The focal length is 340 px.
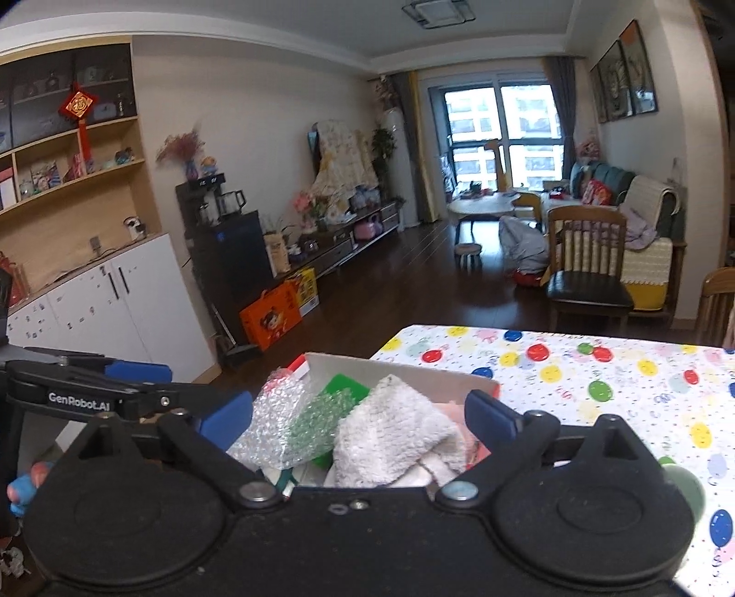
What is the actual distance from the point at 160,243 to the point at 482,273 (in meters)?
2.428

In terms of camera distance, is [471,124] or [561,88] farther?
[471,124]

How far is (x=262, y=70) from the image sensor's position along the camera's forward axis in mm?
2458

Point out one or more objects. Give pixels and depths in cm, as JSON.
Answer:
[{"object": "balloon-print table", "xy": [597, 368], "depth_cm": 47.3}, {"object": "wooden chair", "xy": [588, 262], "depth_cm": 149.7}, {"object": "white fluffy towel", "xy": [391, 432], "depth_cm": 30.3}, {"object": "red-edged cardboard box", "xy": [414, 372], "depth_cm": 41.6}]

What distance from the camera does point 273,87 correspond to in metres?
2.613

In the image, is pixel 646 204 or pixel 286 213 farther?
pixel 286 213

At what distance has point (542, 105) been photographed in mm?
3464

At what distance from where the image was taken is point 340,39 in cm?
285.3

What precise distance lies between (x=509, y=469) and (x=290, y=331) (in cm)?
241.9

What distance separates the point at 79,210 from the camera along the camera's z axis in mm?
1374

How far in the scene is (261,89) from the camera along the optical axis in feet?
8.166

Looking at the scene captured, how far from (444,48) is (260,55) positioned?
2314 millimetres

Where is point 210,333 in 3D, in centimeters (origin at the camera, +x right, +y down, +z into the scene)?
(-104.0, 12.3, 219.9)

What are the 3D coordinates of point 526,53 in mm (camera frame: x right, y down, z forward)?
(1981, -3150, 2848)

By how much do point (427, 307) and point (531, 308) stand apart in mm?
733

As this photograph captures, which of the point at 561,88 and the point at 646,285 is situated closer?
the point at 646,285

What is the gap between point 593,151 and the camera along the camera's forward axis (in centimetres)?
319.6

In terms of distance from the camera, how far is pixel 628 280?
4.666ft
